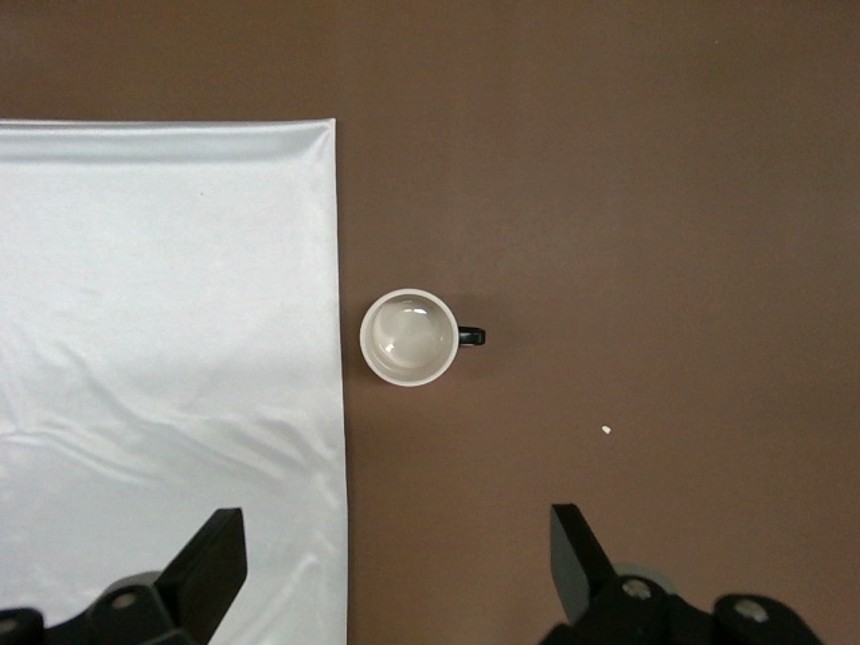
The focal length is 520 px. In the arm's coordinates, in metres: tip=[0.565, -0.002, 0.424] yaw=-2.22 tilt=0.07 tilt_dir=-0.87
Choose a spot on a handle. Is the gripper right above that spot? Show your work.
Handle: at (470, 335)
Going straight down, the gripper lands at: (414, 361)
Gap right in the image ≈ 0.060 m
Gap up in the image ≈ 0.030 m
Image right, in the arm's axes = (cos(yaw), sin(yaw)) = (cos(-2.22), sin(-2.22)) = (-0.605, -0.797)
Image up, in the arm's axes = (-sin(yaw), cos(yaw)) = (0.797, -0.605)
Move = gap right * image right + gap up * image up = 0.060 * (-0.605, -0.797) + 0.030 * (0.797, -0.605) = (-0.012, -0.066) m
Goal = tip + move = (0.565, -0.002) + (-0.012, -0.066) = (0.553, -0.068) m
Length of the move = sqrt((-0.012)^2 + (-0.066)^2) = 0.067 m
Lined up (within 0.02 m)? 0.067 >= 0.02, so no
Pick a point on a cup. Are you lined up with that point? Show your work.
Cup: at (413, 336)
Going straight down, the gripper lands at: (414, 361)
Gap right in the image ≈ -0.001 m
Gap up in the image ≈ 0.027 m
Image right, in the arm's axes = (cos(yaw), sin(yaw)) = (cos(-2.22), sin(-2.22)) = (-0.605, -0.797)
Image up, in the arm's axes = (-sin(yaw), cos(yaw)) = (0.797, -0.605)
Move = gap right * image right + gap up * image up = -0.001 * (-0.605, -0.797) + 0.027 * (0.797, -0.605) = (0.022, -0.016) m
Goal = tip + move = (0.565, -0.002) + (0.022, -0.016) = (0.587, -0.018) m
Length of the move = sqrt(0.022^2 + (-0.016)^2) = 0.027 m
Lined up (within 0.02 m)? 0.027 >= 0.02, so no
